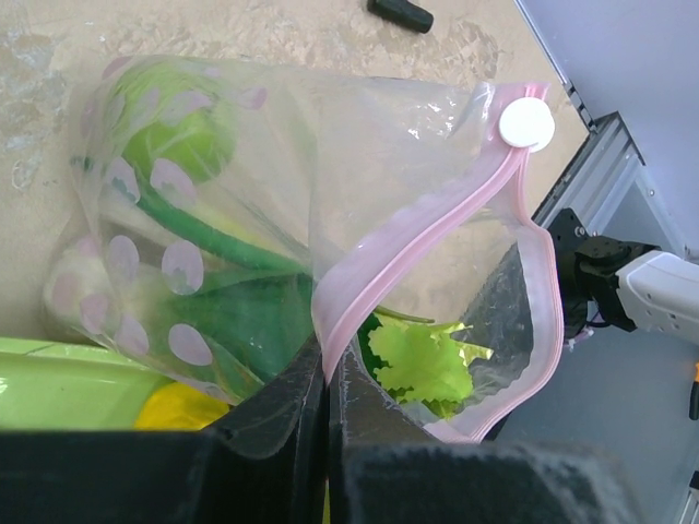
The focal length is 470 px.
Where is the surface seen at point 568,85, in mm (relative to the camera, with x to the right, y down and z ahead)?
(320, -257, 679)

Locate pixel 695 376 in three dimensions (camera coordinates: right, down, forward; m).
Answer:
(0.569, 0.188, 0.758)

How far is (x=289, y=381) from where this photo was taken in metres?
0.103

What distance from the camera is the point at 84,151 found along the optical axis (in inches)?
13.32

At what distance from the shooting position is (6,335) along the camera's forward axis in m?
0.328

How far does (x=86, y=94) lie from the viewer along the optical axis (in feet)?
1.184

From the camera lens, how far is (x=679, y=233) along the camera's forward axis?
76.1 cm

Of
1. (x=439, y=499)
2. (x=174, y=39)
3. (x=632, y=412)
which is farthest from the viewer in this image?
(x=632, y=412)

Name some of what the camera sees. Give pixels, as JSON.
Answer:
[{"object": "green apple", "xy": [166, 131]}, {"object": "clear zip-top bag", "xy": [248, 219]}]

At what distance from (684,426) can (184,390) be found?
2.574 ft

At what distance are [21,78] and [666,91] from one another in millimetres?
729

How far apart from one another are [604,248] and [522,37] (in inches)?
12.08

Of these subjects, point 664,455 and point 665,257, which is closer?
point 665,257

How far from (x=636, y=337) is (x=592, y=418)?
14.9 centimetres

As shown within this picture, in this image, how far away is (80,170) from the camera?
0.339m

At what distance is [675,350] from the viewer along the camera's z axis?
73.4 cm

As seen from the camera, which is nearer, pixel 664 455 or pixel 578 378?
pixel 578 378

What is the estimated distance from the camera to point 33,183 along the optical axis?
0.341 metres
